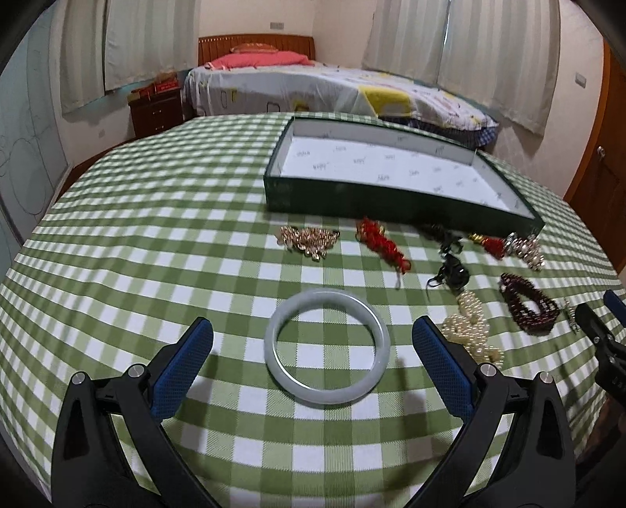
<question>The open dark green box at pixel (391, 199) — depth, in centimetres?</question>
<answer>Roughly 19.2 cm.</answer>
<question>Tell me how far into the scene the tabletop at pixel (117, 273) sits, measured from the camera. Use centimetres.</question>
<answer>Approximately 14.7 cm.</answer>
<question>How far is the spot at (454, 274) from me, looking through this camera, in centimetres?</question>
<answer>Close to 16.0 cm.</answer>
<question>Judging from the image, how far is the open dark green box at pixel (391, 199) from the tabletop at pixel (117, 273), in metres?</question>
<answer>Around 0.237 m, point to point.</answer>
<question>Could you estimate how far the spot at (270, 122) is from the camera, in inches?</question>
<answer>Around 15.6 in.</answer>
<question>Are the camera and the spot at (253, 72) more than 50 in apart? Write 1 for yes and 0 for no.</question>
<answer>0</answer>
